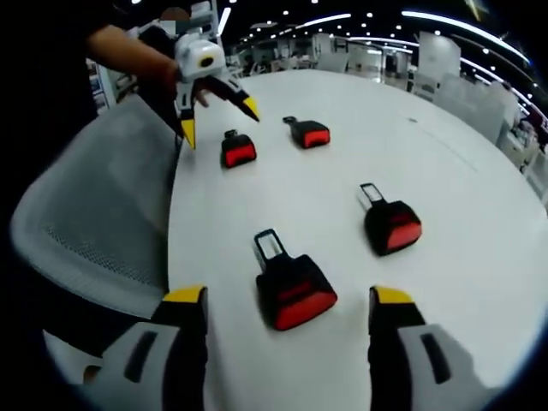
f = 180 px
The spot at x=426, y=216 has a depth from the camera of 16 cm.
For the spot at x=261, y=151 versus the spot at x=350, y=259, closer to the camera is the spot at x=350, y=259.
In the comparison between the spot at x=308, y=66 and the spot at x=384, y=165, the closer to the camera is the spot at x=384, y=165.
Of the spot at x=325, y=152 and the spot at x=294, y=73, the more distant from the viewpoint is the spot at x=294, y=73.
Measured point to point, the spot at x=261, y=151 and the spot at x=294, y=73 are 138 cm apart.
